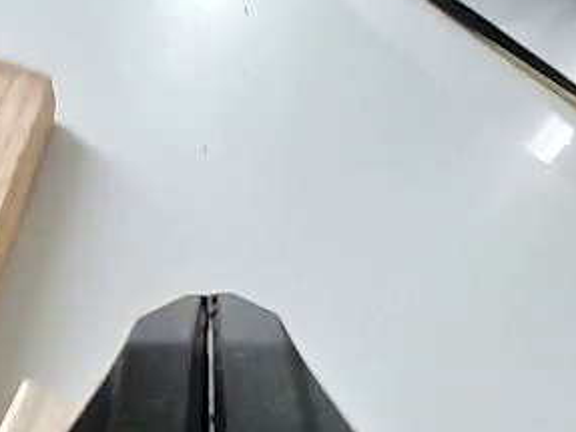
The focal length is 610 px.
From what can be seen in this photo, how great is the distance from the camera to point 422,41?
52.1 centimetres

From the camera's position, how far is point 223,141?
1.078 ft

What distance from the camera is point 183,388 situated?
0.071 metres

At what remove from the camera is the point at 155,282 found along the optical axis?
0.792ft

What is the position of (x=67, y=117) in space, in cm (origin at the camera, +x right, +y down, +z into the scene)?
(-10.9, -4.8, 29.6)

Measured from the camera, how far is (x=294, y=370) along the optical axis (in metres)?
0.074

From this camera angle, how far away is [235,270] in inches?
10.39

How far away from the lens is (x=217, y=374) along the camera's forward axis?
7.2 cm

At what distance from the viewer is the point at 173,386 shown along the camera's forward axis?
0.071m

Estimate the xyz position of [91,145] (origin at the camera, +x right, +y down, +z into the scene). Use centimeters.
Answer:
(-9.4, -3.4, 28.8)

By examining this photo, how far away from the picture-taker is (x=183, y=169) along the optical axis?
30.0 centimetres
